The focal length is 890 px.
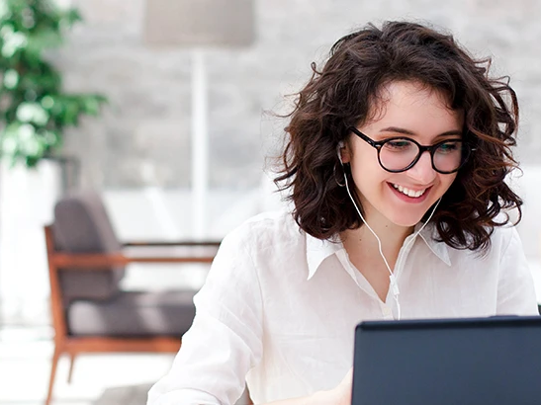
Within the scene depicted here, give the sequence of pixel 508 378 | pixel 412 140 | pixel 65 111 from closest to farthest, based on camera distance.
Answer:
pixel 508 378
pixel 412 140
pixel 65 111

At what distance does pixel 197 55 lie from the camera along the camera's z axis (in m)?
4.66

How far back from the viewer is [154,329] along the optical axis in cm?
340

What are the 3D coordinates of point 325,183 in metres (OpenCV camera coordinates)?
(0.08, -0.03, 1.26)

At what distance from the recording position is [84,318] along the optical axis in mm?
3408

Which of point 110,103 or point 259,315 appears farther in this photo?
point 110,103

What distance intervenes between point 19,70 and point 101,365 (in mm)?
1715

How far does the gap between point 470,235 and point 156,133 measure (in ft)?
13.4

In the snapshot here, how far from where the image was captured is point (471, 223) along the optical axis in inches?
49.9

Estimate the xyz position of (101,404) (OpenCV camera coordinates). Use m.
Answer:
(-0.67, 0.81, 3.57)

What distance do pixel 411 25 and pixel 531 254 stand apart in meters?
3.50

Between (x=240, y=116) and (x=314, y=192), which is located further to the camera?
(x=240, y=116)

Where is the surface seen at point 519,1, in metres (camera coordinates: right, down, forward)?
(1.41, -1.14, 4.98)

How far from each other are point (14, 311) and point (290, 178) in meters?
3.96

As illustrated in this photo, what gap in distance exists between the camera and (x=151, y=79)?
5.20 metres

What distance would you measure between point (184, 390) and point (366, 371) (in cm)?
41

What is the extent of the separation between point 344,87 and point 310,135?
9 centimetres

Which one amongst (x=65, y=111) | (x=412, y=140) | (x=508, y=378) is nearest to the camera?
(x=508, y=378)

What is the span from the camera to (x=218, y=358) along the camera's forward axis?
114 cm

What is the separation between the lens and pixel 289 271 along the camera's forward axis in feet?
4.15

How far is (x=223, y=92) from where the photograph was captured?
519 cm

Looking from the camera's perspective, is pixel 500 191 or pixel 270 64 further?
pixel 270 64

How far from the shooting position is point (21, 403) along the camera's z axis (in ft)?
11.8
